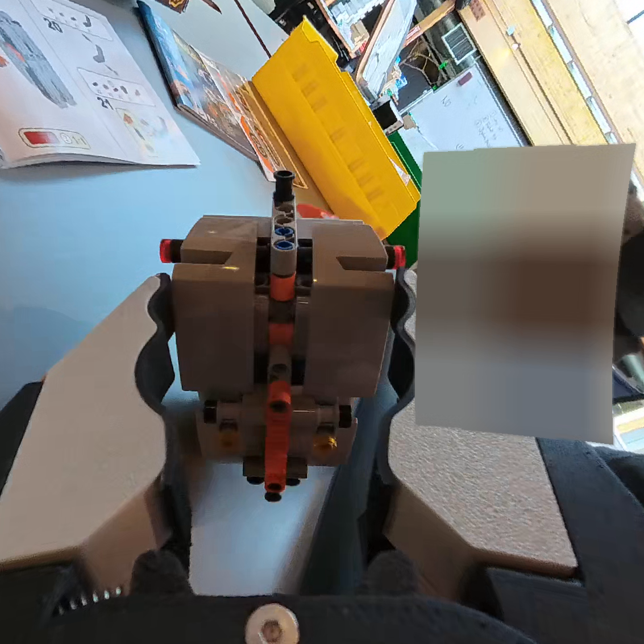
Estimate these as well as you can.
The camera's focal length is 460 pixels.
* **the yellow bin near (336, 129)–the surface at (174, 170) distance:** 35.2 cm
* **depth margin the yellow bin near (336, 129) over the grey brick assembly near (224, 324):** 46.9 cm
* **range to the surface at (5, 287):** 15.6 cm
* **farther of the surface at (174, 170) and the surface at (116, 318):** The surface at (174, 170)
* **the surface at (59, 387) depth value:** 8.5 cm
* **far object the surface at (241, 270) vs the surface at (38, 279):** The surface at (38, 279)
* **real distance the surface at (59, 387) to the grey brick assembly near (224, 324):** 5.5 cm
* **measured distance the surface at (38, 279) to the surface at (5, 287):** 1.4 cm
